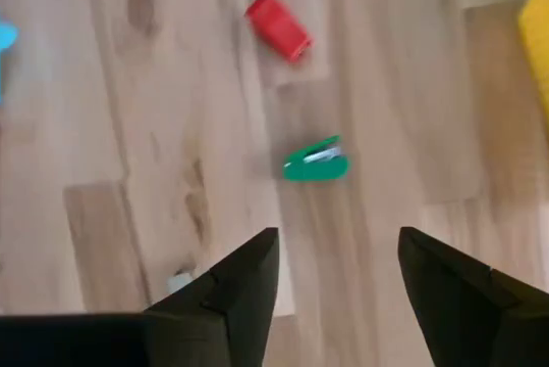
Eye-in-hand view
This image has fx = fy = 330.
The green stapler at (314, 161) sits 8.8cm from the gripper's fingertips.
